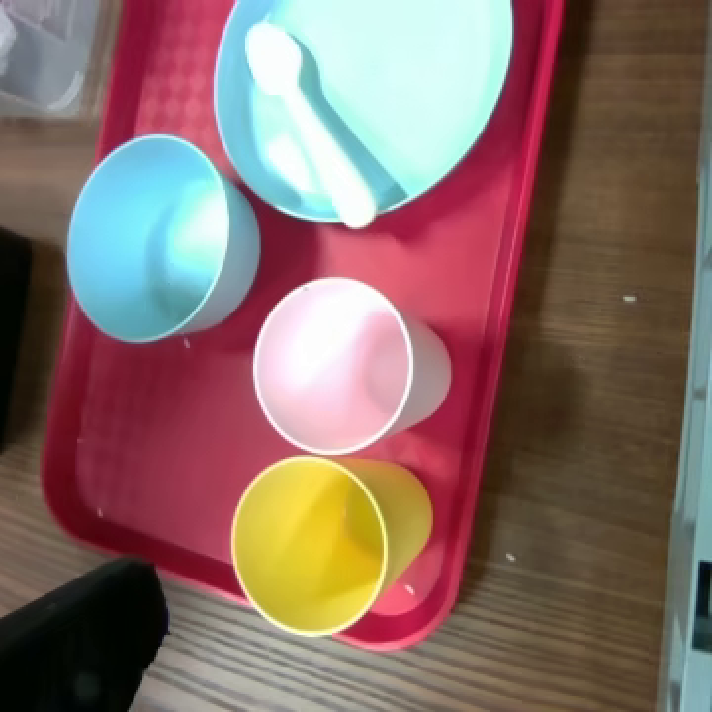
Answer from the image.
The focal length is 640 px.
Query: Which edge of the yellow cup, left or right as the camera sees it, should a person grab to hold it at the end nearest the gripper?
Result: right
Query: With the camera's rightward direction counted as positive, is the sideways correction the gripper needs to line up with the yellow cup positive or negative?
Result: negative
